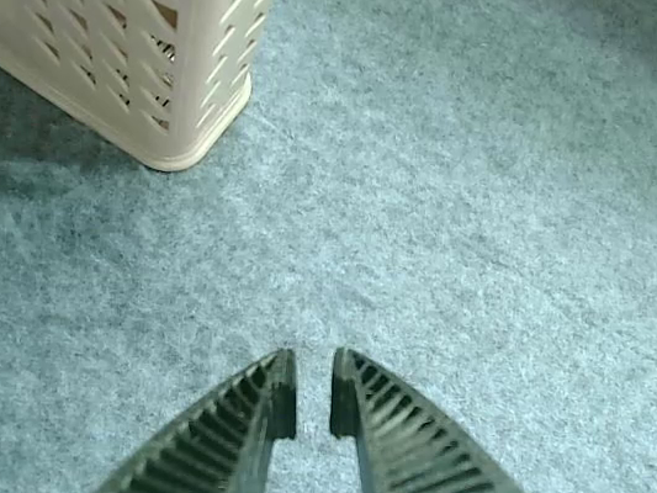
Estimate how far the point at 403,478 lies from the point at 97,206 in the physical scene. 19.1 cm
I'd like the distance from the camera to the point at 97,206. 23.5 cm
Estimate the camera's range to the point at 491,393. 26.1 cm
Judging by depth only, is the point at 470,203 nearer to the viewer than the point at 618,120? yes
